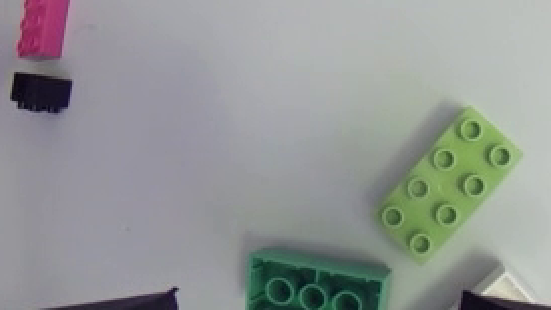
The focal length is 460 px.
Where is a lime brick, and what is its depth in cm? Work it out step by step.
Pixel: (449, 182)
Endpoints: (397, 241), (495, 130)
Apparent size = sqrt((495 - 397)^2 + (241 - 130)^2) = 148 px
Physical size ≈ 6.1 cm
Distance from the camera = focal length * physical size / apparent size = 460 * 6.1 / 148 = 19.0 cm
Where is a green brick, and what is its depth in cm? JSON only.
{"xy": [318, 290], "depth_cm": 20.8}
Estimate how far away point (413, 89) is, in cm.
20.2
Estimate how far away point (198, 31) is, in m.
0.24
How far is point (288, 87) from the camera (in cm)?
22.0
